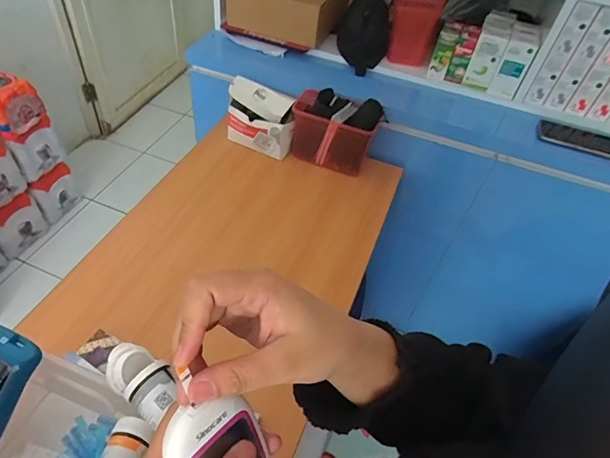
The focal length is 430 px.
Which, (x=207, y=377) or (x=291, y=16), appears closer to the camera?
(x=207, y=377)

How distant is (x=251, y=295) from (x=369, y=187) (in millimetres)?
838

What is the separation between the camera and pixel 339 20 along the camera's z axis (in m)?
1.296

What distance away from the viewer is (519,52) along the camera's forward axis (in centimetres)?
100.4

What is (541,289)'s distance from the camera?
1.310 m

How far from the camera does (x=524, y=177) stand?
103.8cm

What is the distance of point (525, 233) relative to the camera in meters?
1.201

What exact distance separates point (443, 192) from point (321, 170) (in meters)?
0.346

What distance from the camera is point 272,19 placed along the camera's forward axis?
1.093 meters

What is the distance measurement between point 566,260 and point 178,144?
1731 mm

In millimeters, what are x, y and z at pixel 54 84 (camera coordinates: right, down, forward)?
(-1166, -672, 1916)

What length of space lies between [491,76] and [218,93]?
0.682 m

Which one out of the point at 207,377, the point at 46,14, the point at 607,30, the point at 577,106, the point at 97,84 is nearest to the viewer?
the point at 207,377

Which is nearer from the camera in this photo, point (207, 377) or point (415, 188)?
point (207, 377)

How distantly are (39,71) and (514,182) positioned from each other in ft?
6.447

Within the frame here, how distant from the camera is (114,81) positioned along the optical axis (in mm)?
2126

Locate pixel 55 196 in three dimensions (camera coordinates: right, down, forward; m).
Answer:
(-1.035, -0.134, 1.706)

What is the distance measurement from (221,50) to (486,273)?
1.021 metres

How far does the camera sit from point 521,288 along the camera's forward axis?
1.327 m

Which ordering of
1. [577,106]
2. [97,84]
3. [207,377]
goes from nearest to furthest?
[207,377], [577,106], [97,84]

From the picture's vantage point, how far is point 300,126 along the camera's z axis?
982 mm

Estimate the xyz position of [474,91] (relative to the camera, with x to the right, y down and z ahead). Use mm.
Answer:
(410, -333, 1062)

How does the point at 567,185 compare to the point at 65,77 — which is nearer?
the point at 567,185
